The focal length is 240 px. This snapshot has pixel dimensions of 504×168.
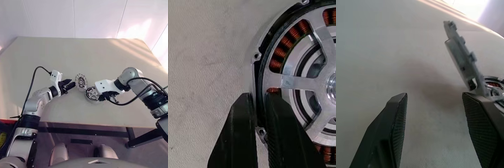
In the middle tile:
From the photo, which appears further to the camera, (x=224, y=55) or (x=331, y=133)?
(x=224, y=55)

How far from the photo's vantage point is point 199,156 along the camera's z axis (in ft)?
0.502

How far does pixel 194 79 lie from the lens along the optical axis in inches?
5.95

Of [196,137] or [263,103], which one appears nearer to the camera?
[263,103]

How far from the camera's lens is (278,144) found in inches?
2.94

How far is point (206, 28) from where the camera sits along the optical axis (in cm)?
15.2

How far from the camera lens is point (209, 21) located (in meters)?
0.152

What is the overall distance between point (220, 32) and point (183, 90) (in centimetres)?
4.4

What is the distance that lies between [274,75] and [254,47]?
5.2cm

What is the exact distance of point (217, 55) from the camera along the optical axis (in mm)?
152

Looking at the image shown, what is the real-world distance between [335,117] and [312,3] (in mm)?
52

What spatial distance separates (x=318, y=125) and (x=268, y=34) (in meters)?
0.046

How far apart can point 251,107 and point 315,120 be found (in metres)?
0.035

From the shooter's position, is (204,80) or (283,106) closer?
(283,106)

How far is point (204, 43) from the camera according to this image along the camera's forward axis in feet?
0.498

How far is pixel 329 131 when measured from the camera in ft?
0.369

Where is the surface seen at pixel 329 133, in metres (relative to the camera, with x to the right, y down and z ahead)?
(0.034, 0.022, 0.112)

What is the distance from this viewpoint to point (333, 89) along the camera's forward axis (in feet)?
0.350

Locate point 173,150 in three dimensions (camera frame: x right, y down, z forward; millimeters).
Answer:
(-49, 42, 151)

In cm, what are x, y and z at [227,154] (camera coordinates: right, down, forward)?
(-0.7, 2.0, 7.0)

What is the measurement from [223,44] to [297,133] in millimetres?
91
